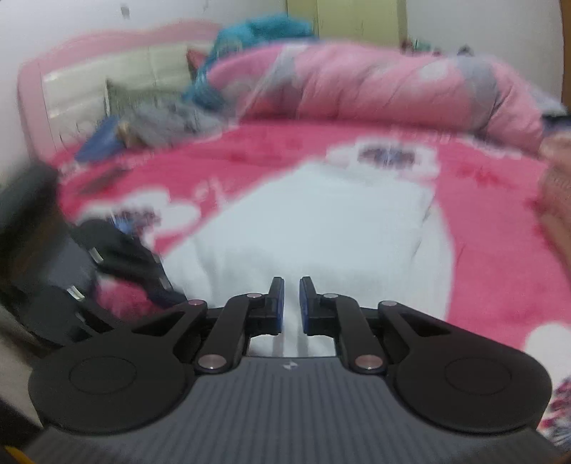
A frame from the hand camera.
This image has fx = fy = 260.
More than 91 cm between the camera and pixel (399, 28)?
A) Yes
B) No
A) Yes
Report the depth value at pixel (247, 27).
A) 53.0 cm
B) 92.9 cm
B) 92.9 cm
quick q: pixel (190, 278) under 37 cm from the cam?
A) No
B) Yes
B) Yes
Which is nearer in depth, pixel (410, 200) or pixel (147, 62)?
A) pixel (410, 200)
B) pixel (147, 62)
A) pixel (410, 200)
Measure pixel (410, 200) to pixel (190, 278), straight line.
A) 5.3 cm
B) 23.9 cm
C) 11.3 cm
B) 23.9 cm
